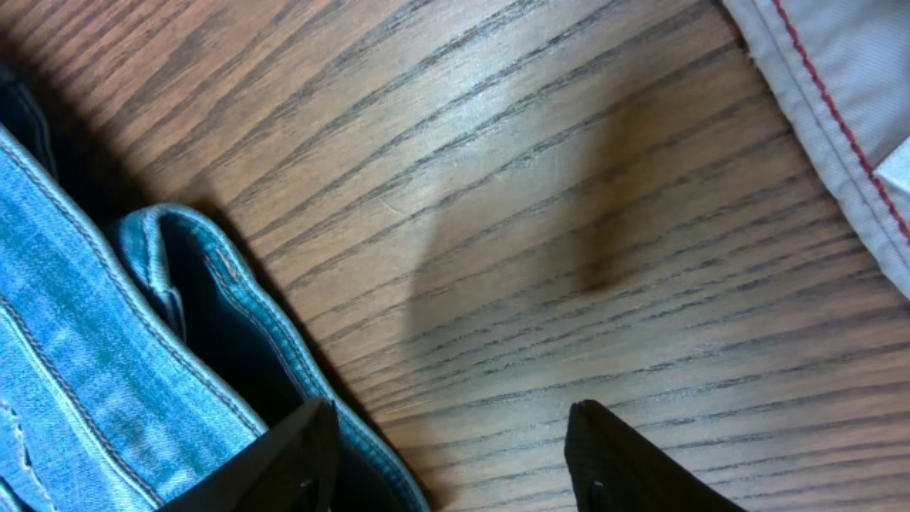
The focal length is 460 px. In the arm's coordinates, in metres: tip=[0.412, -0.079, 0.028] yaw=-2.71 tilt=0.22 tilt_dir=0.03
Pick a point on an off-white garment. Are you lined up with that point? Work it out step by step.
Off-white garment: pixel (829, 44)
Spot straight below the gripper: (476, 338)
Error right in the image ≈ 0.065 m
Error up in the image ≈ 0.072 m
Image right, in the arm's axes = (cos(yaw), sin(yaw)) = (cos(-2.71), sin(-2.71)) = (-0.908, -0.418)
Image up, in the arm's axes = (-sin(yaw), cos(yaw)) = (0.418, -0.908)
Move = error right × image right + error up × image up = 0.065 × (-0.908, -0.418) + 0.072 × (0.418, -0.908) = (-0.029, -0.093) m
Target = tip + move = (0.412, -0.079) + (-0.029, -0.093) = (0.383, -0.172) m
Distance to move = √((-0.029)² + (-0.093)²) = 0.097 m
Lined up (within 0.02 m)? 0.097 ≥ 0.02, so no
